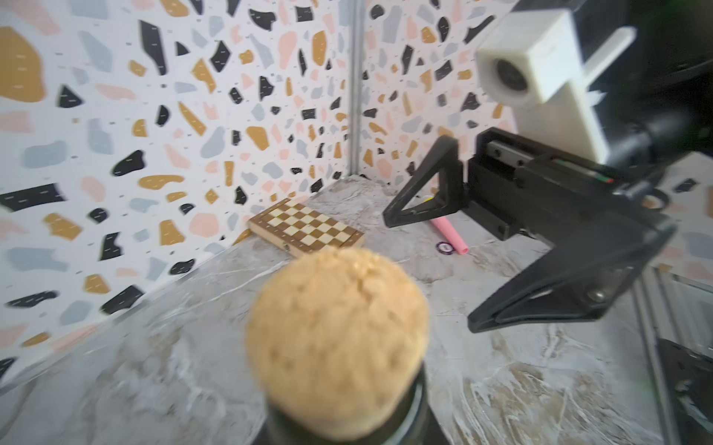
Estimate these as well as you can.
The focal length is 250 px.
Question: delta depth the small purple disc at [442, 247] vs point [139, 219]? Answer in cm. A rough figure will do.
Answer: About 16 cm.

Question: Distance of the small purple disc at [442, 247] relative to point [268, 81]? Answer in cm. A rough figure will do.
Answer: Close to 50 cm.

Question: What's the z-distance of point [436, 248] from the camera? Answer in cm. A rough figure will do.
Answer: Point [436, 248] sits about 57 cm away.

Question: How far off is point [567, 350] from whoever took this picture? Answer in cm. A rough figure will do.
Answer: Close to 39 cm.

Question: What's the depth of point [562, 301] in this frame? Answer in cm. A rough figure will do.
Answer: It's roughly 14 cm from the lens.

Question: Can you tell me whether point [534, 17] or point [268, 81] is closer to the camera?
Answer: Going with point [534, 17].

